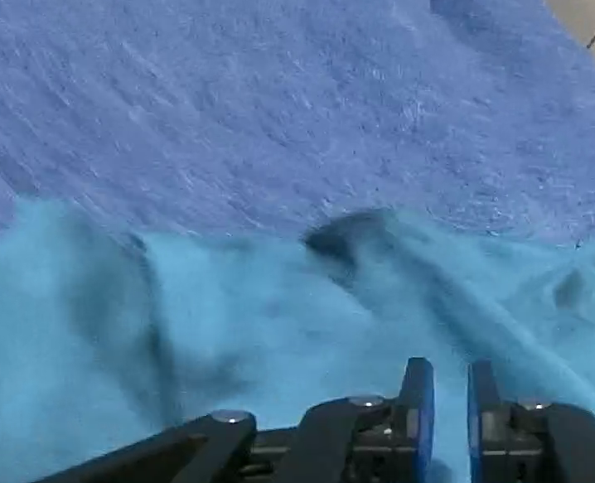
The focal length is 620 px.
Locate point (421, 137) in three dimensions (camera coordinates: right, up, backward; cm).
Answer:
(11.7, 10.0, -58.5)

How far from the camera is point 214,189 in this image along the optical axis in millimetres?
436

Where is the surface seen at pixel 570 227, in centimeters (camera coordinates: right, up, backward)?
(25.7, 1.3, -55.3)

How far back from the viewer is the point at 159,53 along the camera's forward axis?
526mm

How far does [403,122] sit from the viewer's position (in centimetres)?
60.3

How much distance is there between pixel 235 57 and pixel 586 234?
0.375 m

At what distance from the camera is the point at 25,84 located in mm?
423

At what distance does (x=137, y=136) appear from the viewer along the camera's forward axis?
437mm

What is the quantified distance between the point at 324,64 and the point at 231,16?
10.8cm

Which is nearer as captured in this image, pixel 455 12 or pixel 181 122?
pixel 181 122

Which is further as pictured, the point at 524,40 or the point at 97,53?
the point at 524,40

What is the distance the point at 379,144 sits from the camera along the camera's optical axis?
0.554m

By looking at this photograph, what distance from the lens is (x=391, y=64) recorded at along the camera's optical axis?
689 mm

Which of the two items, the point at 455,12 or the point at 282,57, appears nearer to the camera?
the point at 282,57

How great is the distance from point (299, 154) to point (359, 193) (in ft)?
0.196

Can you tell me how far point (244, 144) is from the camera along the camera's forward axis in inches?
19.33

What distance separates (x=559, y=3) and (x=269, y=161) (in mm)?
1771
